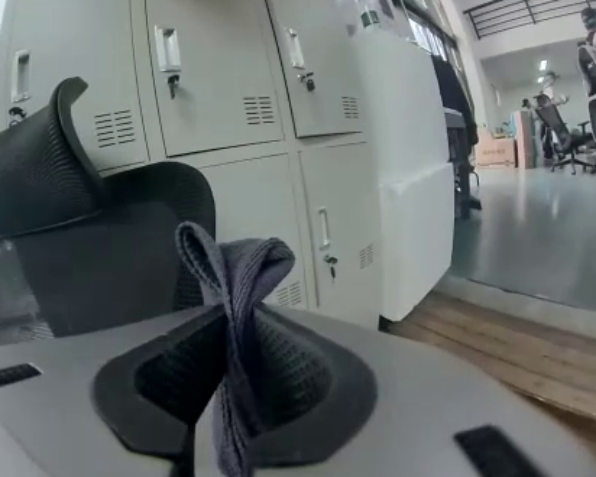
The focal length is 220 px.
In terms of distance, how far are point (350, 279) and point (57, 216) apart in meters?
0.70

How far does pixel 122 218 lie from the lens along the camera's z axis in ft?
0.56

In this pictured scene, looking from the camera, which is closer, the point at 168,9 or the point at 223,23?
the point at 168,9

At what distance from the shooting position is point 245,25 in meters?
0.35

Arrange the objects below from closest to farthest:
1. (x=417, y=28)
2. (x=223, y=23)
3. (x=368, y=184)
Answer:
(x=223, y=23) → (x=368, y=184) → (x=417, y=28)

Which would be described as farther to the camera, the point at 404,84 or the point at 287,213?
the point at 404,84

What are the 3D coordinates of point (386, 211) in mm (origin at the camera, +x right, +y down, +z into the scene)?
(291, -80, 723)

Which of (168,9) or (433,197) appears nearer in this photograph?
(168,9)

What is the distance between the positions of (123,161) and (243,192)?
24.1 centimetres

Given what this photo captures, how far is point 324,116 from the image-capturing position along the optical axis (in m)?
0.52

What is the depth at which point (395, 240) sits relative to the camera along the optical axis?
2.442 ft

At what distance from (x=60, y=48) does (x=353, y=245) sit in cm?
85.0

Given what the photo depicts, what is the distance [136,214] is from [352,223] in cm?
56.5

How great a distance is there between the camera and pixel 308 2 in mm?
432

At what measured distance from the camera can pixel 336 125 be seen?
0.55 meters

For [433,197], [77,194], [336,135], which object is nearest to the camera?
[77,194]

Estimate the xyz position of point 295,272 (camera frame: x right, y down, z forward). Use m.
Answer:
(-0.004, 0.084, 0.558)

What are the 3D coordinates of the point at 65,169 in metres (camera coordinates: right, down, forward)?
(-0.190, -0.050, 0.112)

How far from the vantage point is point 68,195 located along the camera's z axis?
5.02 inches

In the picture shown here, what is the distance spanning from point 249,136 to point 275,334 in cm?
41.9

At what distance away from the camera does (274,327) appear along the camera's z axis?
0.09m

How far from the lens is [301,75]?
46.0cm

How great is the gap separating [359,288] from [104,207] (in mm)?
718
